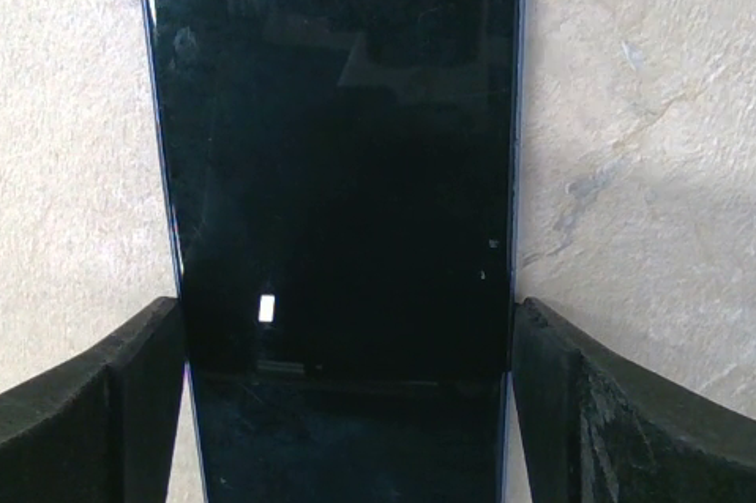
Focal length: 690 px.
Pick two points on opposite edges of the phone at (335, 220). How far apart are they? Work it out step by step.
True size ≈ 7.1 cm
Endpoints: (169, 220), (515, 220)
Size in the image = 515 - 169 = 346 px
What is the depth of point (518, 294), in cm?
15.1
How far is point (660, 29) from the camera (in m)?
0.128
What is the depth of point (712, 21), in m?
0.126
